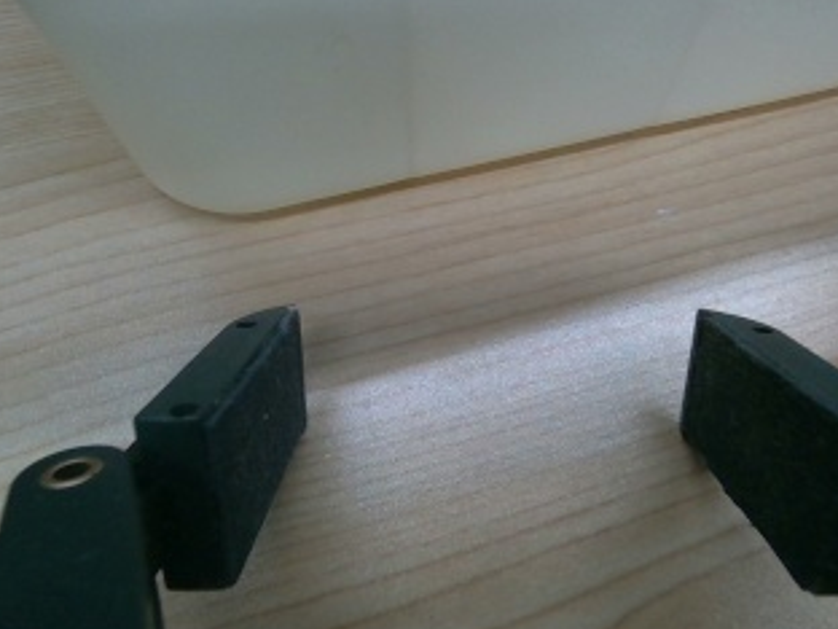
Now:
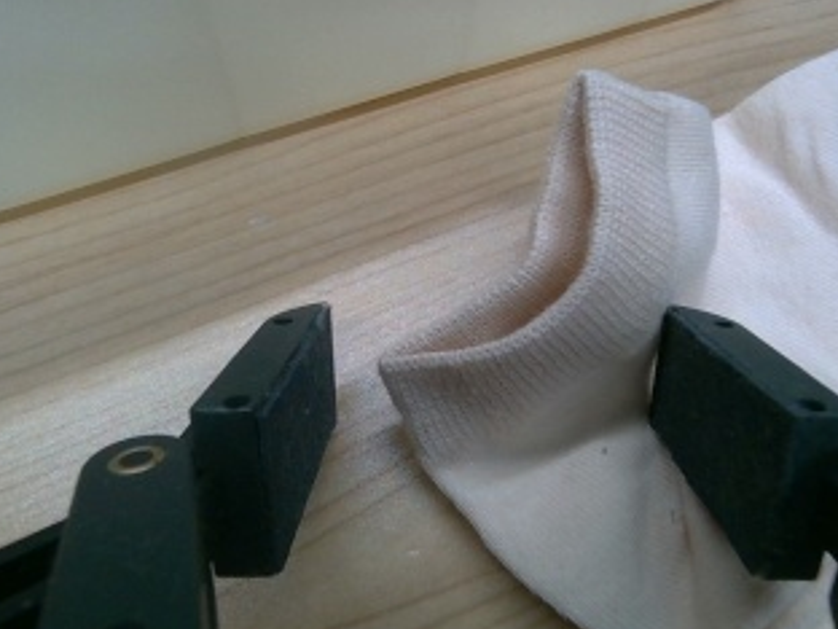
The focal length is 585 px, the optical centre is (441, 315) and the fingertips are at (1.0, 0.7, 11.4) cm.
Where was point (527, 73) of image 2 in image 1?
out of view
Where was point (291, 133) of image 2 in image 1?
[682, 128]
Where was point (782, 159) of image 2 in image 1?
out of view
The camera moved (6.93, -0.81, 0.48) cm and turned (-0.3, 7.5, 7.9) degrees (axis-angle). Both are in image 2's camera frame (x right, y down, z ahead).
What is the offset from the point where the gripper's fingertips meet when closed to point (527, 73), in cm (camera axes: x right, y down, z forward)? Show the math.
Same point in image 1: out of view, so can't triangulate
Depth by eye ≈ 15.8 cm
Right of the camera = (x − centre x) × depth ÷ focal length = (527 − 441) × 15.8 ÷ 585 = 2.3 cm
Down from the camera = (y − centre y) × depth ÷ focal length = (73 − 315) × 15.8 ÷ 585 = -6.5 cm
Offset = (right, down, depth) − fingertips = (2.3, -6.5, 15.8) − (1.0, 0.7, 11.4) = (1.3, -7.2, 4.4) cm
Between the fingers? no
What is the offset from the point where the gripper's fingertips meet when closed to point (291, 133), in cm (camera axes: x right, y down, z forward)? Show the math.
Same point in image 1: (682, 128)
Lens distortion: small
With the camera's turn undone = (682, 128) rotated by (0.3, -7.5, -7.9) degrees = (571, 107)
Disparity in x = 571 − 291 = 280 px
Pixels from centre = 571 − 441 = 130 px
Depth = (focal length × move right − pixels from centre × move ahead) ÷ disparity = (585 × 6.93 − 130 × 0.48) ÷ 280 = (4054.05 − 62.4) ÷ 280 = 3991.65 ÷ 280 = 14.3 cm
Right of the camera = (x − centre x) × depth ÷ focal length = (291 − 441) × 14.3 ÷ 585 = -3.7 cm
Down from the camera = (y − centre y) × depth ÷ focal length = (133 − 315) × 14.3 ÷ 585 = -4.4 cm
Offset = (right, down, depth) − fingertips = (-3.7, -4.4, 14.3) − (1.0, 0.7, 11.4) = (-4.7, -5.1, 2.9) cm
Between the fingers? no
